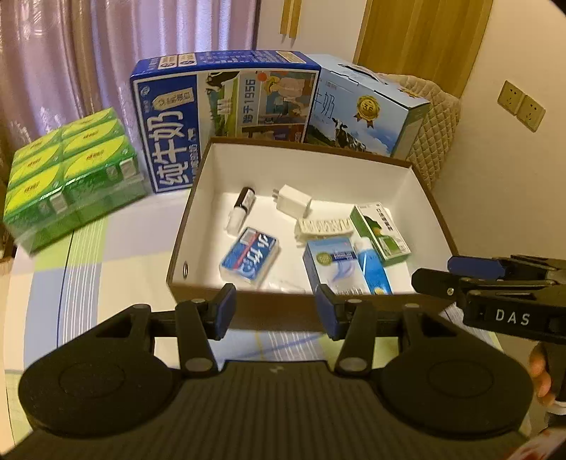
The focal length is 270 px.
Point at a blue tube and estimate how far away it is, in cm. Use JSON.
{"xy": [371, 267], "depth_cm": 37.3}
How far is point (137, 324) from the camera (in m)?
0.08
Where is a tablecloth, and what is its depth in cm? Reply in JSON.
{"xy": [106, 269], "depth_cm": 33.6}
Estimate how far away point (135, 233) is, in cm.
38.4
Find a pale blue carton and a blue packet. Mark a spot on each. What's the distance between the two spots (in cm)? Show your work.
Pale blue carton: at (334, 265), depth ~ 34.4 cm
Blue packet: at (249, 257), depth ~ 34.8 cm
Difference across the image ~ 11.3 cm
Depth difference = 34.8 - 34.4 = 0.4 cm
Straight-line distance = sqrt(difference across the image**2 + depth difference**2) = sqrt(11.3**2 + 0.4**2) = 11.3 cm
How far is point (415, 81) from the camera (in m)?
0.55
